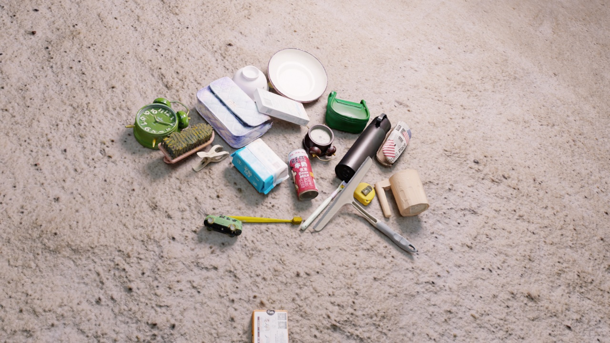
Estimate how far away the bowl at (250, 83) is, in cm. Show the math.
Opposite edges: (244, 66), (268, 90)
Real size across the line of sight ≈ 9.8 cm
Apparent size = √((268 − 244)² + (90 − 66)²) = 34 px
Focal length ≈ 440 px
Depth = focal length × real size ÷ apparent size = 440 × 9.8 ÷ 34 = 126.8 cm
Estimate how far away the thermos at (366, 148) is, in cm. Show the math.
Opposite edges: (387, 118), (340, 180)
Real size across the line of sight ≈ 21.9 cm
Apparent size = √((387 − 340)² + (180 − 118)²) = 78 px
Depth = focal length × real size ÷ apparent size = 440 × 21.9 ÷ 78 = 123.5 cm
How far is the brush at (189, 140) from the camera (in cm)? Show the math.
Opposite edges: (162, 153), (212, 128)
Real size across the line of sight ≈ 14.1 cm
Apparent size = √((212 − 162)² + (153 − 128)²) = 56 px
Depth = focal length × real size ÷ apparent size = 440 × 14.1 ÷ 56 = 110.8 cm
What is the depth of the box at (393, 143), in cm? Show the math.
Opposite edges: (407, 124), (382, 164)
Real size across the line of sight ≈ 13.7 cm
Apparent size = √((407 − 382)² + (164 − 124)²) = 47 px
Depth = focal length × real size ÷ apparent size = 440 × 13.7 ÷ 47 = 128.3 cm
